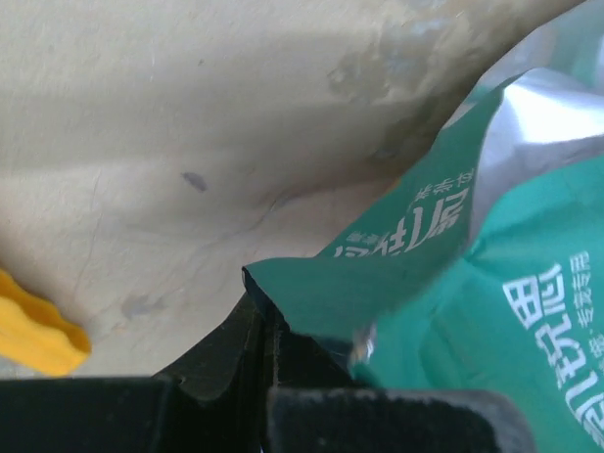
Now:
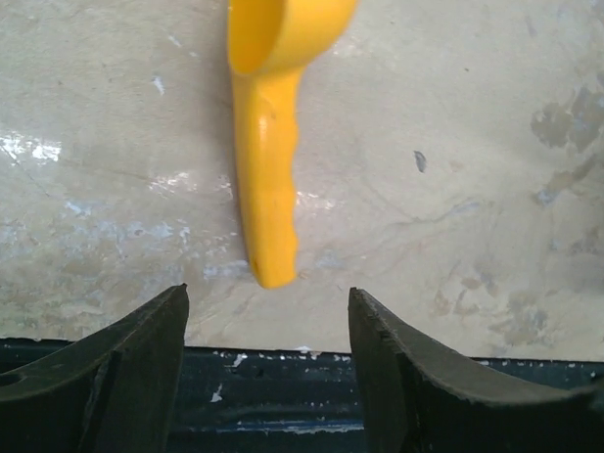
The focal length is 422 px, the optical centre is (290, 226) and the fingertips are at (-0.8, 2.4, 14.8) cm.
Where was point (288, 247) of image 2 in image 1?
[49, 342]
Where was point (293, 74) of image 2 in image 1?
out of view
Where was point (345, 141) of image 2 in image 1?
[78, 199]
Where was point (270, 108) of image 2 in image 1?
out of view
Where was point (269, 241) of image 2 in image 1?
[17, 350]
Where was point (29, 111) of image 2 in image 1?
out of view
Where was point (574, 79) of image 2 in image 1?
[367, 17]
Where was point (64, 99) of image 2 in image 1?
out of view
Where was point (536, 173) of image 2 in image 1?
[362, 135]
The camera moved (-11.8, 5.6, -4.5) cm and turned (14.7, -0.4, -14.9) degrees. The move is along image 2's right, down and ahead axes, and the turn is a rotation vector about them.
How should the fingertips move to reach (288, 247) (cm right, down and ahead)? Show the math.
In image 1: (49, 342)
Lens distortion: small
Corrected for the turn = (49, 342) rotated by (-14.7, 0.4, 14.9) degrees = (-7, 393)
Parallax in x = -7 - 288 = -295 px
Pixels from centre = -7 - 290 = -297 px
Depth = (focal length * move right - pixels from centre * move ahead) / parallax = (422 * (-11.8) - (-297) * (-4.5)) / (-295) = (-4979.6 - 1336.5) / (-295) = -6316.1 / (-295) = 21.4 cm
Right of the camera = (x - centre x) * depth / focal length = (288 - 290) * 21.4 / 422 = -0.1 cm
Down from the camera = (y - centre y) * depth / focal length = (247 - 226) * 21.4 / 422 = 1.1 cm
Offset = (right, down, depth) - fingertips = (-0.1, 1.1, 21.4) - (-0.8, 2.4, 14.8) = (0.7, -1.3, 6.6) cm
Would the fingertips close on that exact spot? no
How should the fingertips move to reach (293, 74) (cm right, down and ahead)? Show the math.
In image 1: out of view, so can't triangulate
Depth ≈ 16.1 cm
Right of the camera = (x - centre x) * depth / focal length = (293 - 290) * 16.1 / 422 = 0.1 cm
Down from the camera = (y - centre y) * depth / focal length = (74 - 226) * 16.1 / 422 = -5.8 cm
Offset = (right, down, depth) - fingertips = (0.1, -5.8, 16.1) - (-0.8, 2.4, 14.8) = (0.9, -8.2, 1.3) cm
Would the fingertips close on that exact spot? no
